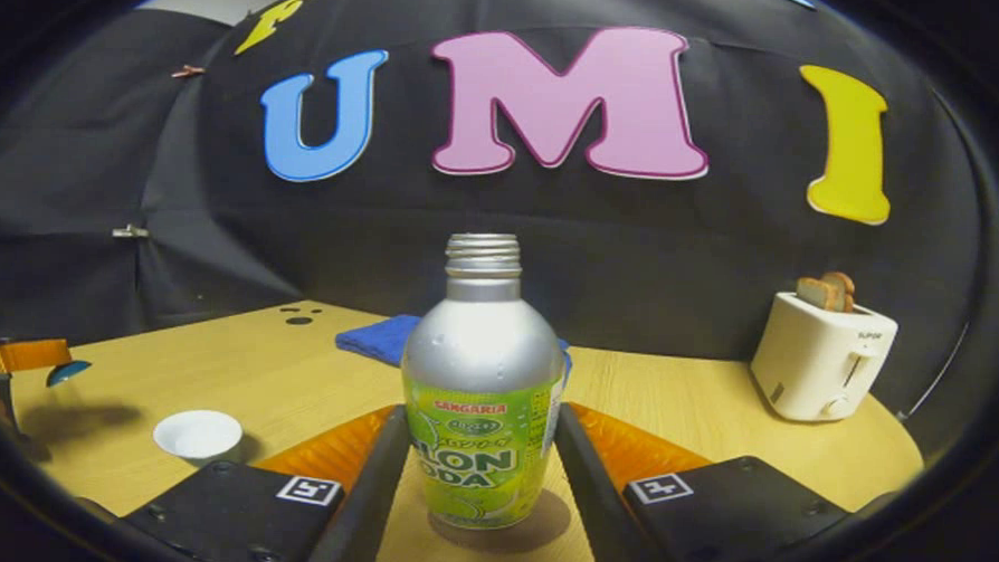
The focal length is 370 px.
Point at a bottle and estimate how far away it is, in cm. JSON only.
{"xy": [482, 364], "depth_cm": 11.2}
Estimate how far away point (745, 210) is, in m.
0.37
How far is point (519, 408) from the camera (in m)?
0.12
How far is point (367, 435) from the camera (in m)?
0.12
